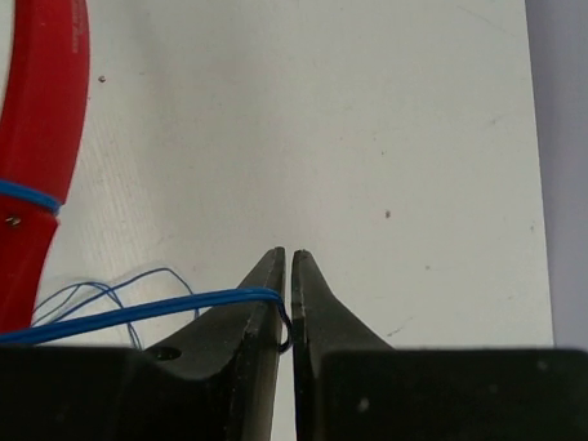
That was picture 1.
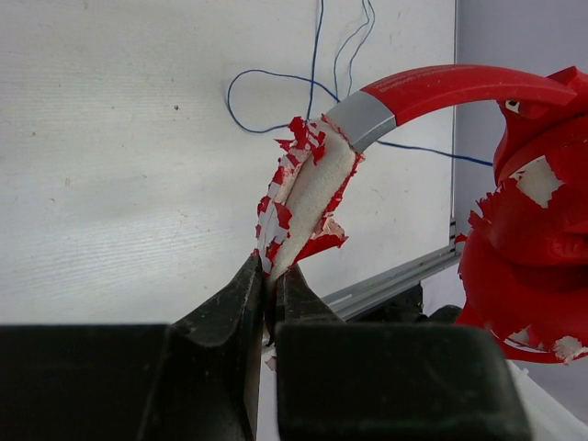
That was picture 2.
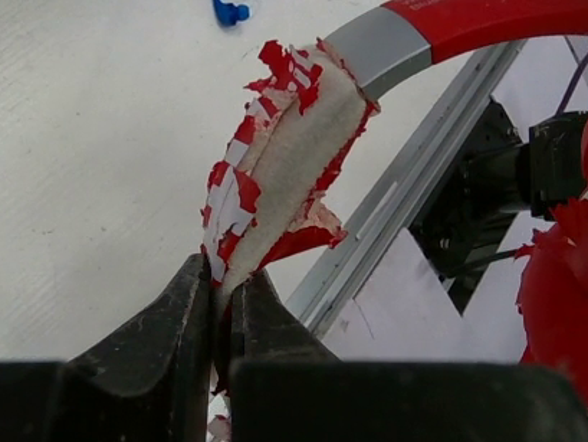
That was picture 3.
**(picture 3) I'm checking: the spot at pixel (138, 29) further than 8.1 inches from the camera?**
Yes

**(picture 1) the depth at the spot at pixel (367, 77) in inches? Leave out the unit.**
16.8

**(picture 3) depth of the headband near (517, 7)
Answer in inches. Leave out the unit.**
4.2

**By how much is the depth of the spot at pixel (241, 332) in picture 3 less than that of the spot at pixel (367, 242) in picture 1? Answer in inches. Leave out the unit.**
13.9

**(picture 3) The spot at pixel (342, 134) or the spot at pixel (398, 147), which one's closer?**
spot at pixel (342, 134)

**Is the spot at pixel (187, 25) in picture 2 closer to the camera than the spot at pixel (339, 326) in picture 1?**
No

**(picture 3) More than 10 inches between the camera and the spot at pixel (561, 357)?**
No

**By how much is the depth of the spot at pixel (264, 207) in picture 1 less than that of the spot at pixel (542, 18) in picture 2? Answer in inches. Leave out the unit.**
8.0

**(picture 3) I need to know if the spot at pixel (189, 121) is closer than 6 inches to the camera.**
No

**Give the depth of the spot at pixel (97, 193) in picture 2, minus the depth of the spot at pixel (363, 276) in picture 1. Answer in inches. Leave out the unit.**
-4.7

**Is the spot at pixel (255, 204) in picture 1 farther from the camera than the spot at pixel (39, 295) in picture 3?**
Yes

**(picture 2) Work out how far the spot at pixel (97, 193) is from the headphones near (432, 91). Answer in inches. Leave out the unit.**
12.3

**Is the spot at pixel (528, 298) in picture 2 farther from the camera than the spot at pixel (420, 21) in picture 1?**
No

